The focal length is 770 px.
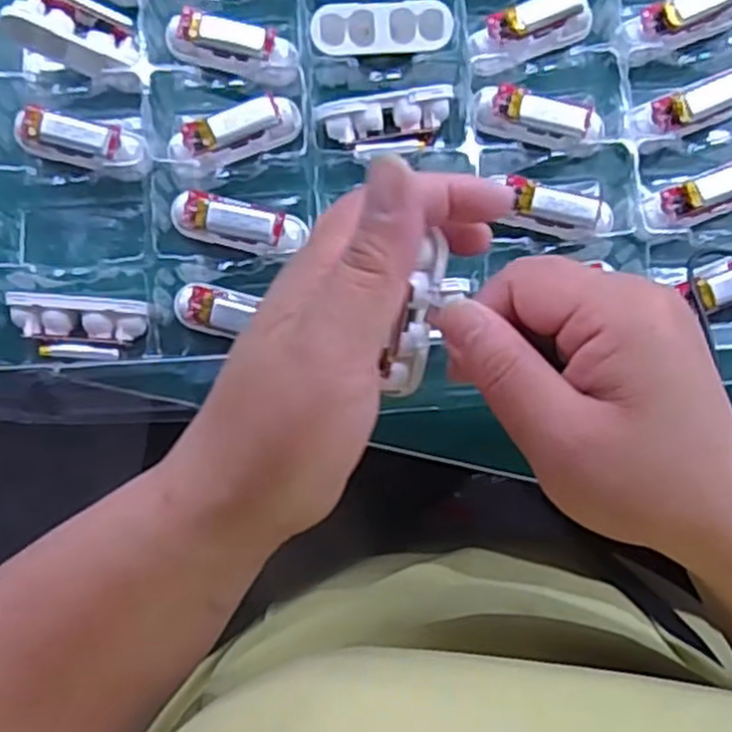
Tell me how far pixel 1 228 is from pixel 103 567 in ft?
0.64

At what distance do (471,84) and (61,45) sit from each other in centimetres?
18.6

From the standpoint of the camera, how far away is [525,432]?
23.9 centimetres

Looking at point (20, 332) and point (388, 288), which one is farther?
point (20, 332)

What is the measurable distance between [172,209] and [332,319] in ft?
0.58

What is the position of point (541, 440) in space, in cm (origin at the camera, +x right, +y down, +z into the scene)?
(5.4, 2.3, 23.5)

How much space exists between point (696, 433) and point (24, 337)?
27.6 centimetres

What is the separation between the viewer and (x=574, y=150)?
0.36 m

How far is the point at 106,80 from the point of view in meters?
0.36

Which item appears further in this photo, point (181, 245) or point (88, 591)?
point (181, 245)

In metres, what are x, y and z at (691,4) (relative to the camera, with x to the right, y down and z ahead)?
(0.147, -0.162, 0.350)

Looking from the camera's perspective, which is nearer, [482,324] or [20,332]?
[482,324]

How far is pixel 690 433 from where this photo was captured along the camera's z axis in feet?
0.75

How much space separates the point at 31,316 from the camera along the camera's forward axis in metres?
0.34

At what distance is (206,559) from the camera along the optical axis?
234 mm

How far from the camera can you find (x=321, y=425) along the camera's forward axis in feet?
0.69

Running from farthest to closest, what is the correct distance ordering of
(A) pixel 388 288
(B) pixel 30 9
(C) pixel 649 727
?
(B) pixel 30 9 > (C) pixel 649 727 > (A) pixel 388 288

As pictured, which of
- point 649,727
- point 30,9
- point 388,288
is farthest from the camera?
point 30,9

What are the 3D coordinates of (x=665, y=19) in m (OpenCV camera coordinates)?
(0.137, -0.157, 0.353)

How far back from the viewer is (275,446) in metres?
0.21

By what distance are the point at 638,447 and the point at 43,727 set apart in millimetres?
207

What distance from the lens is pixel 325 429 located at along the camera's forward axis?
21.1 cm
